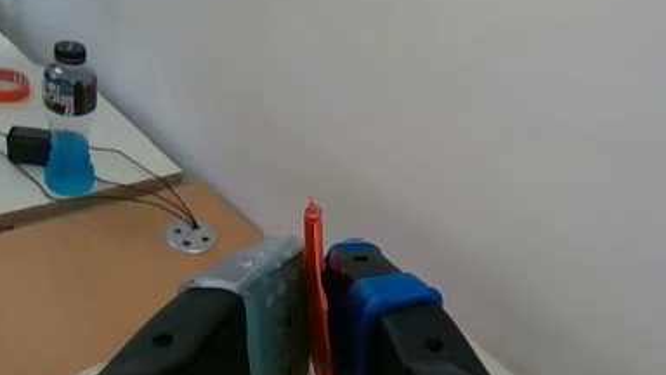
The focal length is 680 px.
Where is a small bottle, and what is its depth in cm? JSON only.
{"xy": [68, 78], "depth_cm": 89.9}
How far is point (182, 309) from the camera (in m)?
0.096
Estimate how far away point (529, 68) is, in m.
0.677
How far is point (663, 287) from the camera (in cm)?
65.3
